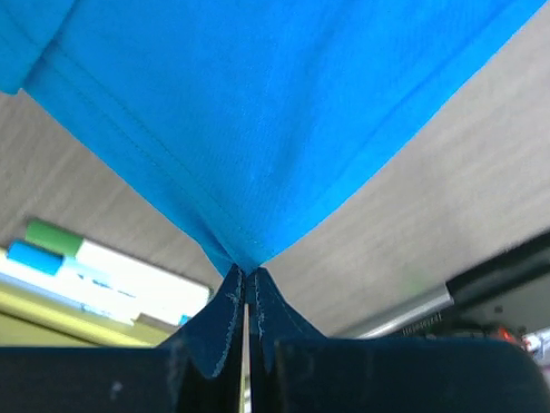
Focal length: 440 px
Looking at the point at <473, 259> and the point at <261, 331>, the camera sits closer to the point at <261, 331>.
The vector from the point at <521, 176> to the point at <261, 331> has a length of 20.1 cm.
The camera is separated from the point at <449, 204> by 24.5 cm.
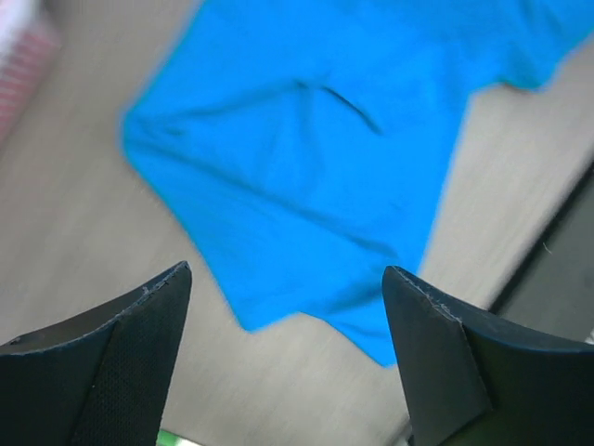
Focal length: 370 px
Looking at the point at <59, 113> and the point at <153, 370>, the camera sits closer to the point at <153, 370>.
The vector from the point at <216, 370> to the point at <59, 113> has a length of 29.0 cm.
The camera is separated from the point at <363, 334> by 37.0 cm.
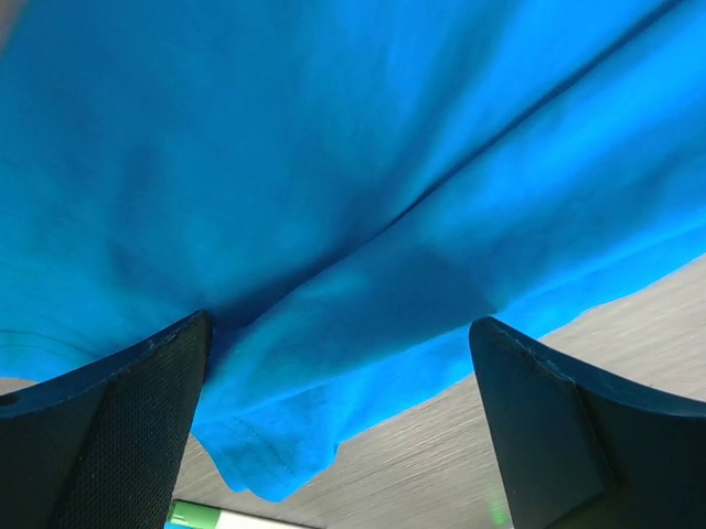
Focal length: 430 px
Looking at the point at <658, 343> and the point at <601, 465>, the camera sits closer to the point at <601, 465>.
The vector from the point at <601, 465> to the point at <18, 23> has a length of 14.2 cm.
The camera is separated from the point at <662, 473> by 6.1 cm.
